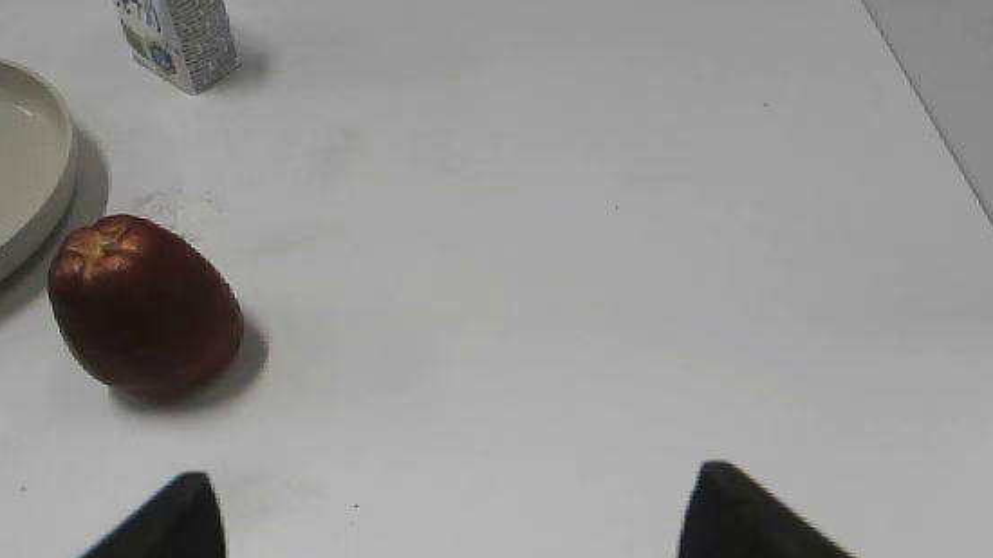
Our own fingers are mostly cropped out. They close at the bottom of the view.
does the gripper need to shift right to line up with the apple at pixel column 147, row 307
Reply YES or NO.
NO
Estimate the distance between the camera and the apple at pixel column 147, row 307. Give it in m. Answer in a sentence.
The photo places the apple at pixel column 147, row 307 at a depth of 0.364 m.
